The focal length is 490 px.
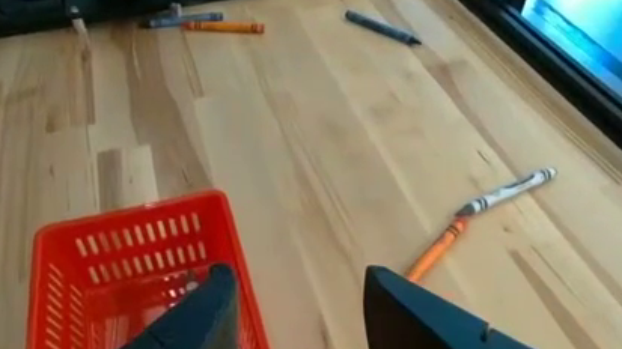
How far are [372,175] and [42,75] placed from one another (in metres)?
0.339

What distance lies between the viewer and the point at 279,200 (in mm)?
364

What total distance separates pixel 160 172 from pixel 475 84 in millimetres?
295

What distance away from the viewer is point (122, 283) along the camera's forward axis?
30.1 cm

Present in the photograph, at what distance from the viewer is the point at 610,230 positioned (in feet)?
1.169

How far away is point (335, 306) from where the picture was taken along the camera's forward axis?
305 millimetres

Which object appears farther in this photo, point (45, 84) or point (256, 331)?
point (45, 84)

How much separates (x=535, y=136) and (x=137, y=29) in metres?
0.410

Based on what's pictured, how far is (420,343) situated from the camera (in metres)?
0.076

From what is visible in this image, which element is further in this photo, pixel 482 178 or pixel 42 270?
pixel 482 178

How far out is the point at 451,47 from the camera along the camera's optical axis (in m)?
0.512

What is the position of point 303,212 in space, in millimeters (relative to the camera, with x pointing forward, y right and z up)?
(357, -6, -28)

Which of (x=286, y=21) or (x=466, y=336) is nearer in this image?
(x=466, y=336)

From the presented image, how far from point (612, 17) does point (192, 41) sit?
2.403 meters

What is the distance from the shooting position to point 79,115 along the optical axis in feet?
1.397

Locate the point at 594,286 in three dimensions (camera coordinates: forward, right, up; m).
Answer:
(0.324, 0.180, -0.072)

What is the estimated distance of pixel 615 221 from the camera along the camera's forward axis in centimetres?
36.2

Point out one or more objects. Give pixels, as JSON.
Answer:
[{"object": "red basket", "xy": [151, 312]}]
